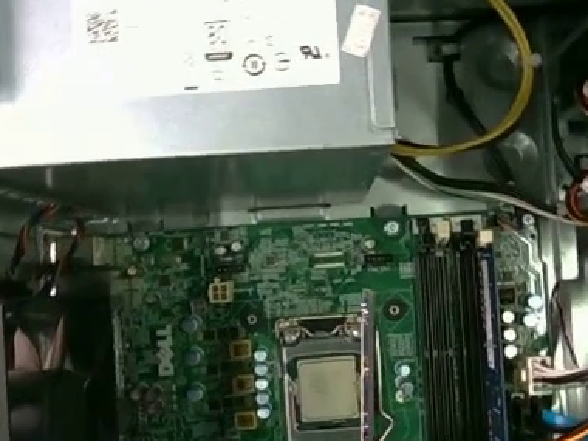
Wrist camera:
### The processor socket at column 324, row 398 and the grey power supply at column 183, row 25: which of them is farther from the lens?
the processor socket

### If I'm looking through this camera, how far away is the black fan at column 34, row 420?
20.3 cm

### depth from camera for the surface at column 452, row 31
34.0 cm

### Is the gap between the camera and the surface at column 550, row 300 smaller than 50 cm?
yes

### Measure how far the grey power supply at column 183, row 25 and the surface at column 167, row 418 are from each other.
20.9 cm

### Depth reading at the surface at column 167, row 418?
31.8 cm

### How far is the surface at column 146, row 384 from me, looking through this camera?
31.9 cm

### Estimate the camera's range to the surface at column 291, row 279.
32.2 cm

